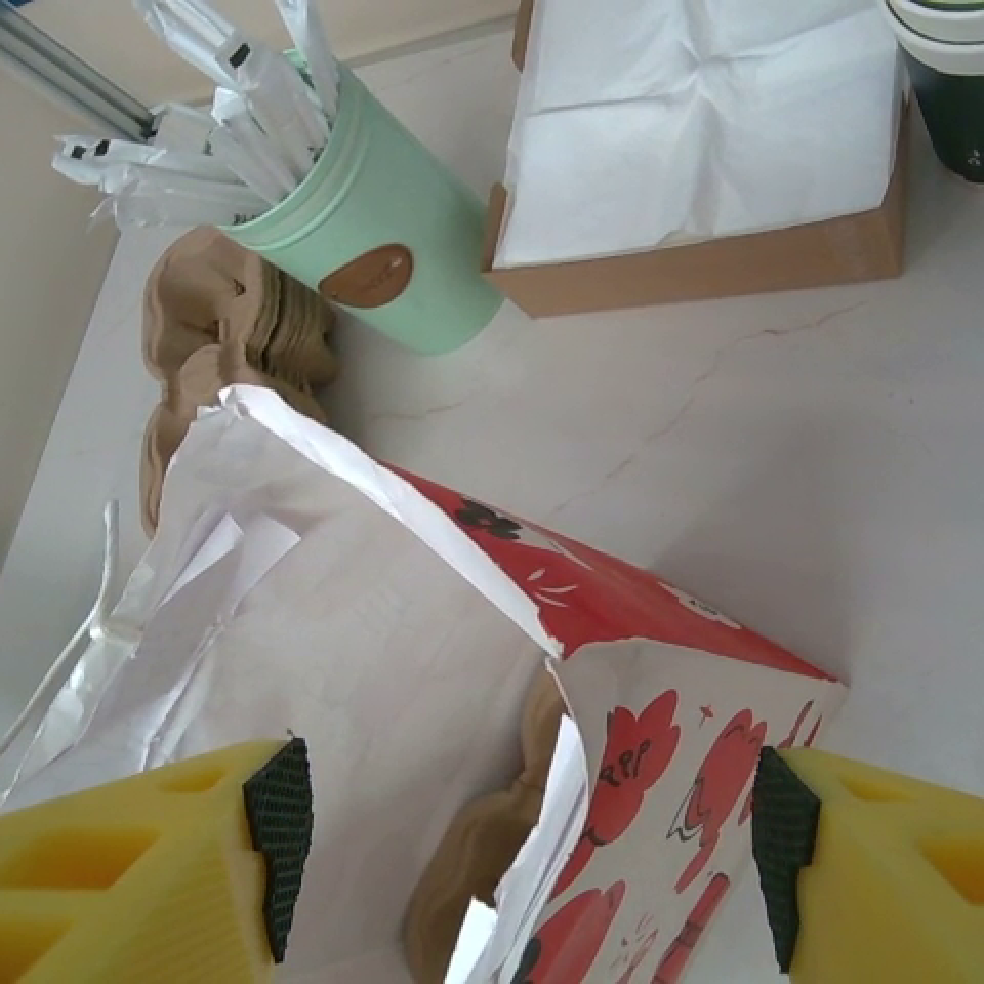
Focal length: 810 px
Is a rightward sweep from the image centre the one that risks meeting the brown cardboard carrier?
=> yes
If the camera panned right, would the brown cardboard carrier's distance from the centre of the view grow?
=> no
